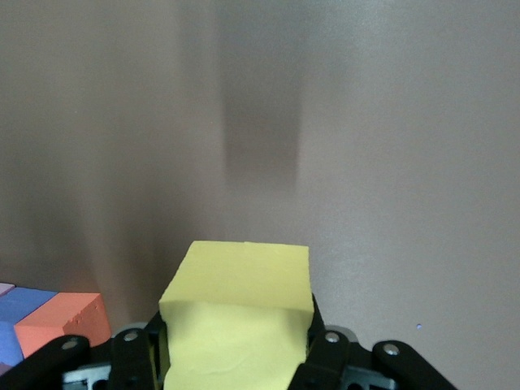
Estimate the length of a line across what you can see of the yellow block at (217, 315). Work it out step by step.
Real size ≈ 6.1 cm
Endpoints: (162, 315), (312, 315)
Size in the image = 312 - 162 = 150 px
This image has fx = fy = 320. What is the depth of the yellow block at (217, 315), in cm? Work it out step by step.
Depth = focal length · real size / size in the image = 320 · 6.1 / 150 = 13.0 cm
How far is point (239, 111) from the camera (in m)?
0.28
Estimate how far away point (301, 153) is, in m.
0.28
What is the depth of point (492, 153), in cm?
25.7
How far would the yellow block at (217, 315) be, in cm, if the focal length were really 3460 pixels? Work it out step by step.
Depth = focal length · real size / size in the image = 3460 · 6.1 / 150 = 140.7 cm
